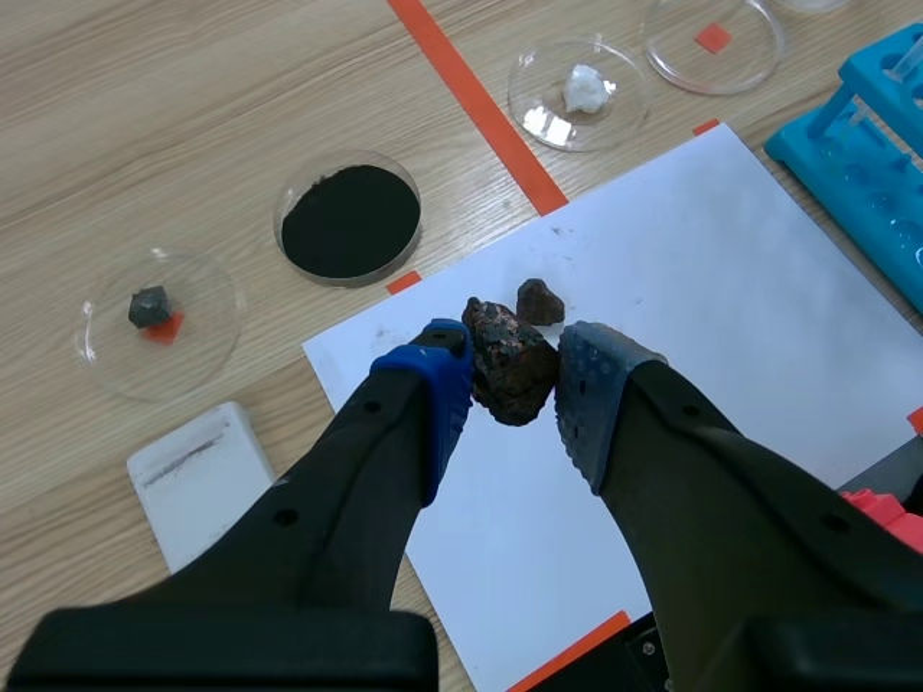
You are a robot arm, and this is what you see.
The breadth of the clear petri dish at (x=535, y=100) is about 9.1 centimetres.
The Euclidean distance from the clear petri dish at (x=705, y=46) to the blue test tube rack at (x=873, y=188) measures 14.6 centimetres.
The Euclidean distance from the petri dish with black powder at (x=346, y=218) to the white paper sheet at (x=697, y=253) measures 20.8 centimetres.
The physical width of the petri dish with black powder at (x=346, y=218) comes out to 8.9 centimetres.
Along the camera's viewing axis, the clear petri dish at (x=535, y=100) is 37.0 centimetres out.
